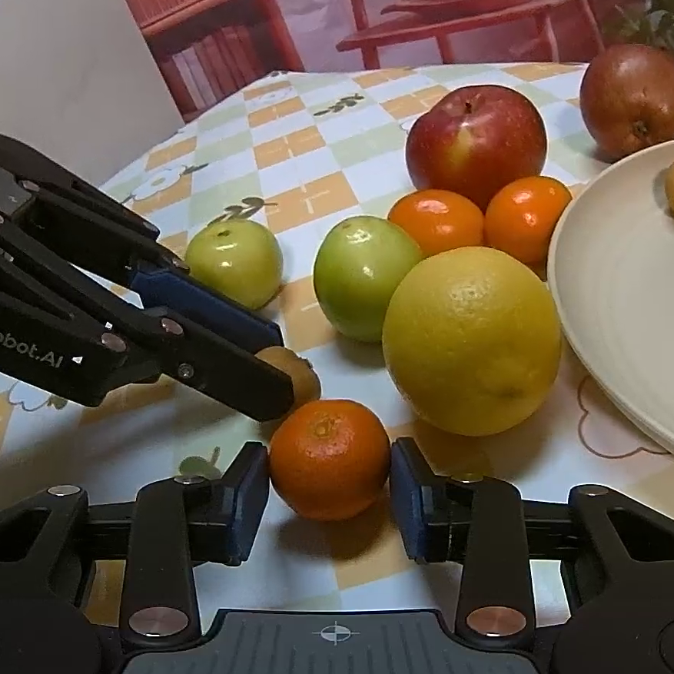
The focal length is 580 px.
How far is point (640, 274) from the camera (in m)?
0.201
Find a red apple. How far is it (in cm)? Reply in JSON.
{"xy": [480, 141], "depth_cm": 23.4}
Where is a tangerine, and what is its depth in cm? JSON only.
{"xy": [331, 449], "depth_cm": 14.4}
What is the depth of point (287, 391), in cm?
18.1
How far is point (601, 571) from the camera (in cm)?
6.5
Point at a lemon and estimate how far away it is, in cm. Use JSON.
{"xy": [472, 324], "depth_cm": 14.9}
